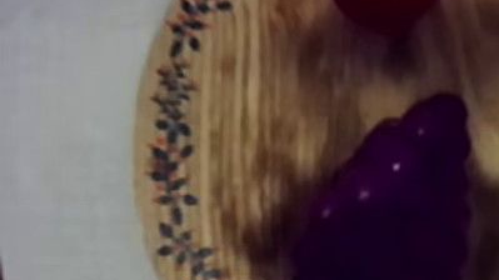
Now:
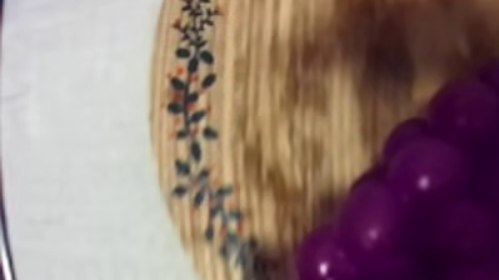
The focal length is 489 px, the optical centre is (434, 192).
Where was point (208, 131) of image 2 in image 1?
[188, 198]
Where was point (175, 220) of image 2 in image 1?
[161, 277]
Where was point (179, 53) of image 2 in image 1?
[159, 124]
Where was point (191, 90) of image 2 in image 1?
[171, 160]
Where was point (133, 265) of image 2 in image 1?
out of view
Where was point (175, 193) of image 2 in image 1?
[160, 253]
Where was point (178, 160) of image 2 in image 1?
[161, 223]
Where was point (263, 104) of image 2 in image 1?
[236, 173]
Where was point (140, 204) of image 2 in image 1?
[128, 259]
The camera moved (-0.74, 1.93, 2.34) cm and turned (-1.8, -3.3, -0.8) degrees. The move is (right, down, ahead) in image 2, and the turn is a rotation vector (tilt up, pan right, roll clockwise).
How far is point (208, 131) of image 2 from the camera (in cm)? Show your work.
In image 1: (188, 198)
Lens distortion: too large to triangulate
Depth by eye ≈ 18.1 cm
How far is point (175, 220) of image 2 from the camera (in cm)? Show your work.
In image 1: (161, 277)
Lens distortion: too large to triangulate
Depth by eye ≈ 18.2 cm
